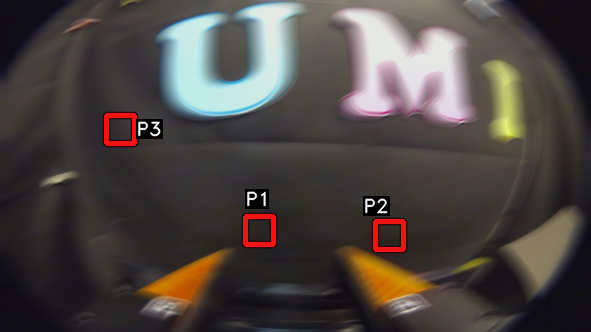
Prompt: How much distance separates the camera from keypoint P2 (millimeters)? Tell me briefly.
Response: Roughly 491 mm from the viewpoint.

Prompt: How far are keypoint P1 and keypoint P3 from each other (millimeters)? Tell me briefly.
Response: Best guess: 495 mm.

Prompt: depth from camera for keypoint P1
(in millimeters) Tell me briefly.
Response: Roughly 486 mm.

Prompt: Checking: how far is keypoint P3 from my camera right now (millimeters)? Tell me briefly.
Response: 405 mm.

